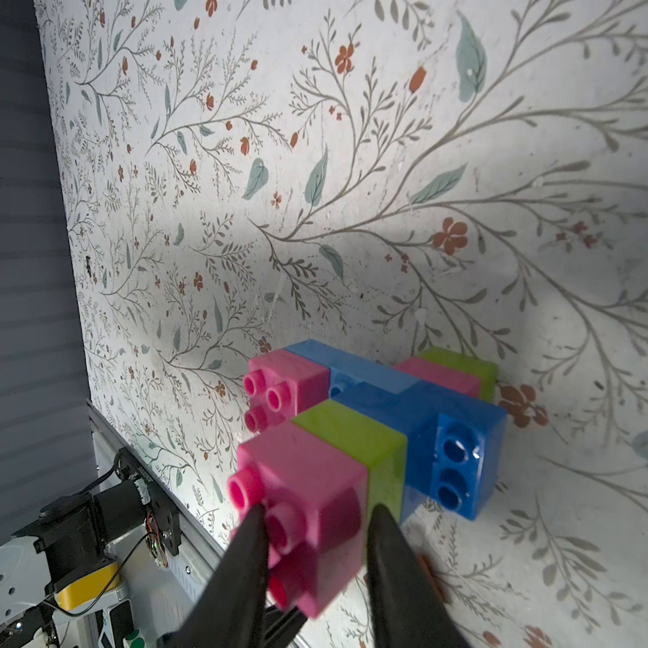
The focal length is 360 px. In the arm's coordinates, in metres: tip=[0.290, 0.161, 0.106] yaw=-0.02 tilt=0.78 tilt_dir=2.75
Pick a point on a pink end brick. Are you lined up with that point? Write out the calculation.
Pink end brick: at (294, 476)
Spot straight below the gripper: (326, 524)
Gap right in the picture ≈ -0.004 m
Gap up in the picture ≈ 0.015 m
Picture right, in the arm's axes = (cos(yaw), sin(yaw)) = (cos(-0.02), sin(-0.02)) = (1.000, -0.020)
Picture up, in the arm's axes = (-sin(yaw), cos(yaw)) = (0.020, 1.000)
Move = gap right * picture right + gap up * picture up = -0.004 * (1.000, -0.020) + 0.015 * (0.020, 1.000) = (-0.004, 0.015) m
New position = tip + move = (0.290, 0.161) + (-0.004, 0.015) = (0.286, 0.176) m
Distance to move = sqrt((-0.004)^2 + 0.015^2) = 0.016 m
Lined up (within 0.02 m)? 0.016 < 0.02, so yes
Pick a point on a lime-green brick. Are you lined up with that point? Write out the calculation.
Lime-green brick: at (341, 426)
Spot straight below the gripper: (326, 524)
Gap right in the picture ≈ -0.010 m (as if seen from straight overhead; perspective puts the point's pixel right of the landing spot)
Gap up in the picture ≈ 0.017 m
Picture right, in the arm's axes = (cos(yaw), sin(yaw)) = (cos(-0.02), sin(-0.02)) = (1.000, -0.020)
Picture up, in the arm's axes = (-sin(yaw), cos(yaw)) = (0.020, 1.000)
Move = gap right * picture right + gap up * picture up = -0.010 * (1.000, -0.020) + 0.017 * (0.020, 1.000) = (-0.010, 0.017) m
New position = tip + move = (0.290, 0.161) + (-0.010, 0.017) = (0.280, 0.178) m
Distance to move = sqrt((-0.010)^2 + 0.017^2) = 0.01972 m
Lined up (within 0.02 m)? 0.01972 < 0.02, so yes
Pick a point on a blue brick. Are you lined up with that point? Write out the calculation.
Blue brick: at (315, 354)
Spot straight below the gripper: (326, 524)
Gap right in the picture ≈ -0.054 m
Gap up in the picture ≈ 0.021 m
Picture right, in the arm's axes = (cos(yaw), sin(yaw)) = (cos(-0.02), sin(-0.02)) = (1.000, -0.020)
Picture up, in the arm's axes = (-sin(yaw), cos(yaw)) = (0.020, 1.000)
Move = gap right * picture right + gap up * picture up = -0.054 * (1.000, -0.020) + 0.021 * (0.020, 1.000) = (-0.054, 0.022) m
New position = tip + move = (0.290, 0.161) + (-0.054, 0.022) = (0.236, 0.183) m
Distance to move = sqrt((-0.054)^2 + 0.022^2) = 0.058 m
Lined up (within 0.02 m)? 0.058 >= 0.02, so no
